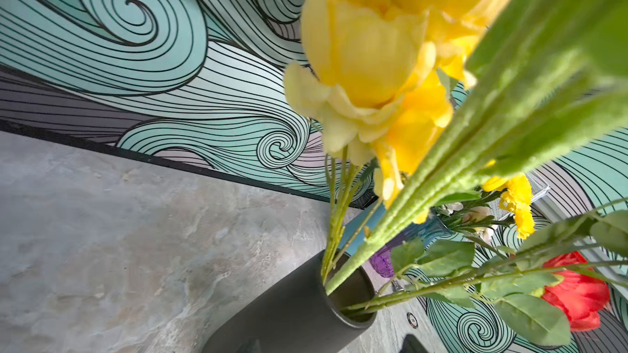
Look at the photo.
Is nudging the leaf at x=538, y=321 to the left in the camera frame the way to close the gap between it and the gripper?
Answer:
yes
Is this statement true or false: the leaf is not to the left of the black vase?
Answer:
true
